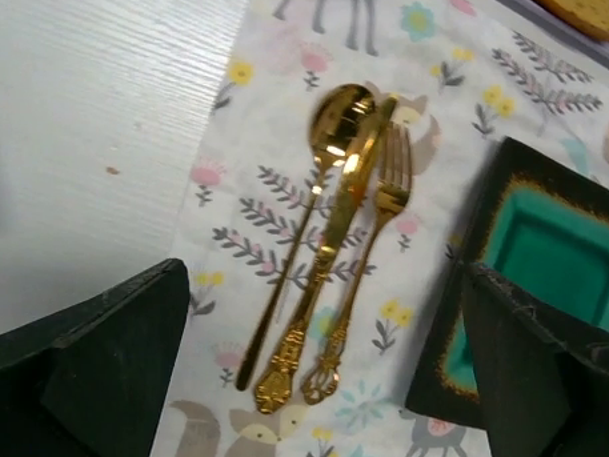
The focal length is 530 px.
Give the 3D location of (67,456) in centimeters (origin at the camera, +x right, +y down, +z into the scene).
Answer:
(-4.0, 3.8, 9.2)

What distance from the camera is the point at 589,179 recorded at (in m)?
0.398

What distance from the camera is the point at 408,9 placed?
34.4 centimetres

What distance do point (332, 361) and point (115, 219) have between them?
169 millimetres

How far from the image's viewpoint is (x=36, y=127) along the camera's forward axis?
0.293 meters

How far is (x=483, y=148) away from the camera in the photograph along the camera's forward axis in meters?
0.374

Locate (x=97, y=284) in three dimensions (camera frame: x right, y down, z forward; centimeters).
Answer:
(-11.9, 3.2, 31.3)

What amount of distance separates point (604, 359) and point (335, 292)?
283mm

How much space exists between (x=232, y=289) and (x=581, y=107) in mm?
306

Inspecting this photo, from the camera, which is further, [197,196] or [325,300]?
[325,300]

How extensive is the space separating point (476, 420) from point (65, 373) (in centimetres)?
35.6

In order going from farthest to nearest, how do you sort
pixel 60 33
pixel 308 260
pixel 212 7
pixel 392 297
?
pixel 392 297, pixel 308 260, pixel 212 7, pixel 60 33

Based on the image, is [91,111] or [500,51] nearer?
[91,111]

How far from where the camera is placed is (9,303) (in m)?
0.301

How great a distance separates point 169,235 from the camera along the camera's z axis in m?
0.320

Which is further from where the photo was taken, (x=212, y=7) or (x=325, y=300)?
(x=325, y=300)

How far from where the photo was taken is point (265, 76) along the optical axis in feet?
1.062

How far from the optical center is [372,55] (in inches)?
13.46

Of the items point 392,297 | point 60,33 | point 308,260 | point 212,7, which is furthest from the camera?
point 392,297

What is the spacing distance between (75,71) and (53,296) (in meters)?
0.127

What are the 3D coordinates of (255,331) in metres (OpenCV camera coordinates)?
(-0.031, 0.066, 0.344)

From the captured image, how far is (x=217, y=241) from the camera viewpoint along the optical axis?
32.9cm

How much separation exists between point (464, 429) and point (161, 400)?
0.336 m
